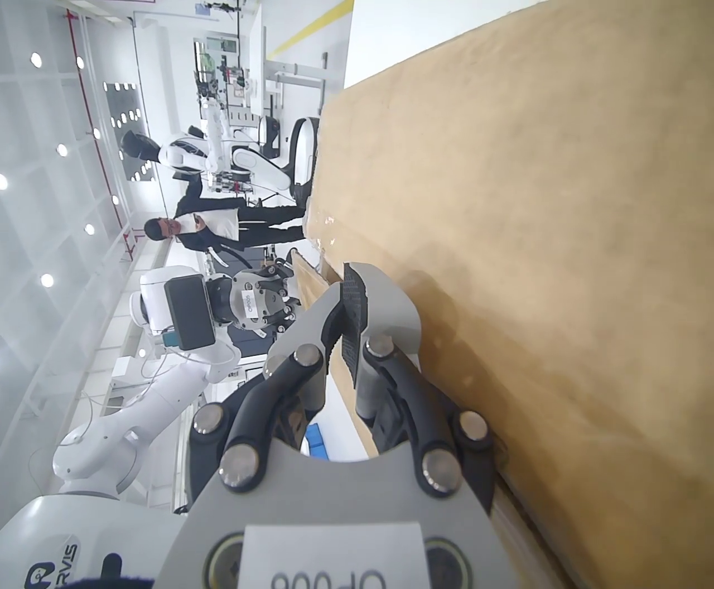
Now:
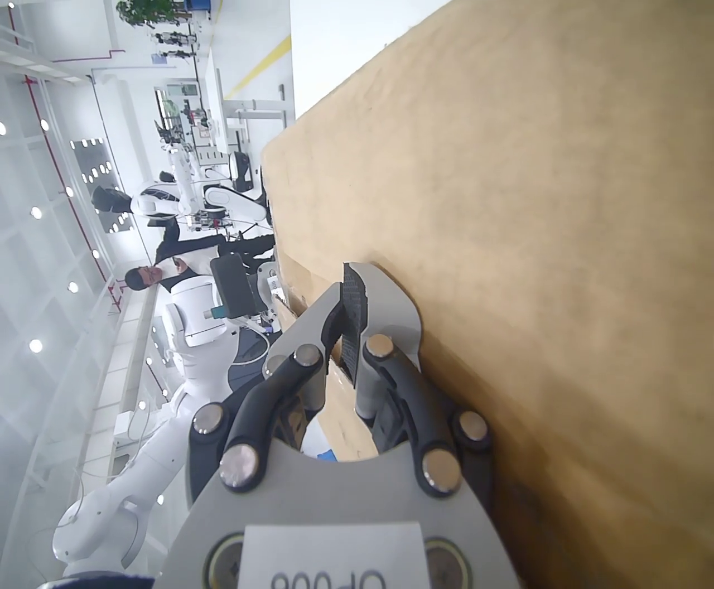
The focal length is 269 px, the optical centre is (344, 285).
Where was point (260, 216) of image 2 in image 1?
[283, 186]
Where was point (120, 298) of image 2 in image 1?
[134, 247]
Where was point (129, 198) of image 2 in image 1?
[158, 147]
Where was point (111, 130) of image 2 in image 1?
[145, 77]
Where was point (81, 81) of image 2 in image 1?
[121, 23]
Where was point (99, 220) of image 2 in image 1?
[122, 166]
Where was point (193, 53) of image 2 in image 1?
[237, 8]
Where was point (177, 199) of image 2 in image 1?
[205, 156]
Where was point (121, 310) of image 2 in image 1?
[133, 259]
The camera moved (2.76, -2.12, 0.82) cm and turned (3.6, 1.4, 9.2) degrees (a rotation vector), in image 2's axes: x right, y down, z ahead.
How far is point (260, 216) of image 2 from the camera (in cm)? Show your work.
In image 1: (283, 186)
Lens distortion: small
Corrected for the turn = (283, 186) rotated by (-3.6, -1.4, -9.2) degrees = (264, 215)
Disparity in x = 264 − 260 = 4 px, too small to triangulate
Depth by eye ≈ 224.1 cm
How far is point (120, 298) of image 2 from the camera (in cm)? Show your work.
In image 1: (134, 247)
Lens distortion: small
Corrected for the turn = (134, 247) rotated by (-3.6, -1.4, -9.2) degrees = (122, 299)
Disparity in x = 122 − 120 = 2 px, too small to triangulate
Depth by eye ≈ 605.9 cm
